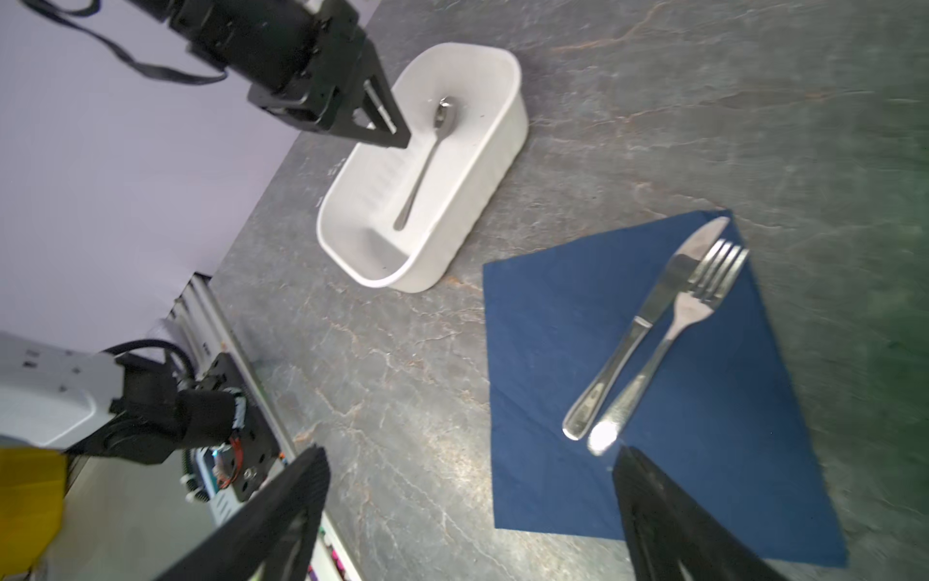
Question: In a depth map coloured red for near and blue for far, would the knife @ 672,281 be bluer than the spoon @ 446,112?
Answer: no

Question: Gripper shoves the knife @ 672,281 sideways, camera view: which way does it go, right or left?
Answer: right

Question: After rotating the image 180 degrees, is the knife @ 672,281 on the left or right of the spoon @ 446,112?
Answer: left

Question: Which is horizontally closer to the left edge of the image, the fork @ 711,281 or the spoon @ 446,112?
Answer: the spoon

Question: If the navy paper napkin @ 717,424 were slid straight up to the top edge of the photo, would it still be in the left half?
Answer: no

